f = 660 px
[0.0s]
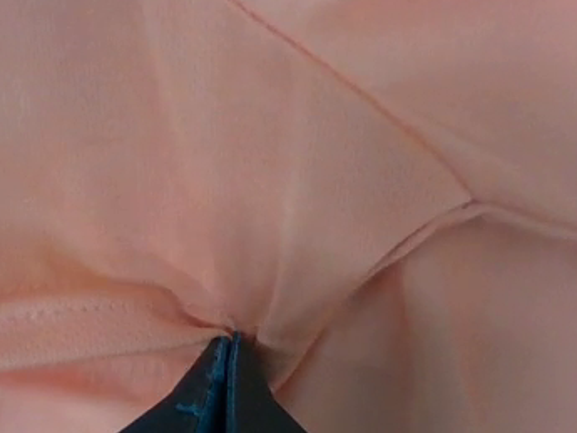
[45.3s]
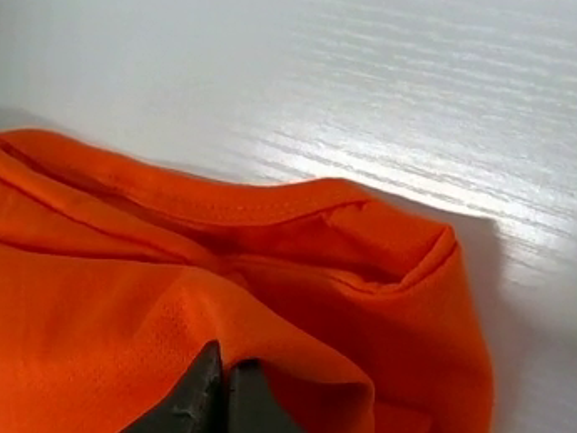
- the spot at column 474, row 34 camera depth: 16.3 centimetres
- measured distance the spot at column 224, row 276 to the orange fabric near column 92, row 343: 4.2 centimetres
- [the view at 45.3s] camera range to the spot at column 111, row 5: 22.5 centimetres
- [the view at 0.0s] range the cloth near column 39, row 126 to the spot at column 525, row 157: 10.1 centimetres
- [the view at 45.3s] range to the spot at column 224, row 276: 18.1 centimetres
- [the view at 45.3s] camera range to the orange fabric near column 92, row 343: 17.9 centimetres
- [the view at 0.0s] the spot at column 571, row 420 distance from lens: 14.2 centimetres
